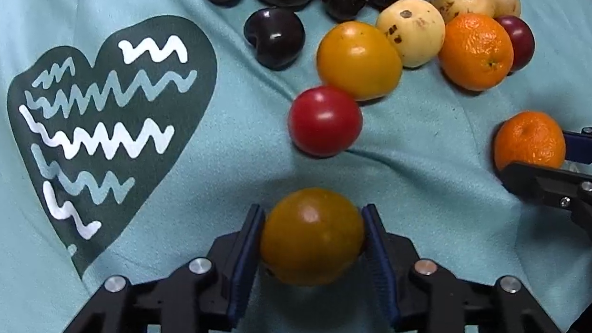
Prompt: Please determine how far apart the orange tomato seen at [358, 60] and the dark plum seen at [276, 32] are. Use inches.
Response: 1.7in

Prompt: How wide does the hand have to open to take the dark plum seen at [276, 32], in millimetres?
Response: 27mm

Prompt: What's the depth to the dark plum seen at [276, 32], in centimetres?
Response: 13.4cm

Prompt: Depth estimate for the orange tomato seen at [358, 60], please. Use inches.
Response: 4.8in

